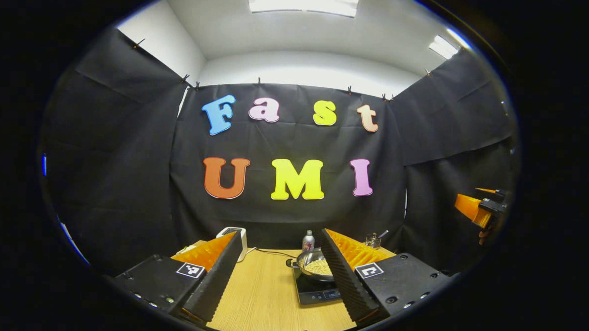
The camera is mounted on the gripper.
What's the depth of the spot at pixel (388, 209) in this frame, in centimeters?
94.3 cm

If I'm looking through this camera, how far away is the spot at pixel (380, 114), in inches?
48.1 in

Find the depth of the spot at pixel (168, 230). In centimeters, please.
65.4 cm

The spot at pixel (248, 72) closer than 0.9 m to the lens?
Nope

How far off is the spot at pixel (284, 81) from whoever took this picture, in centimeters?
117.0 cm

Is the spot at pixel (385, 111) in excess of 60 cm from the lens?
Yep

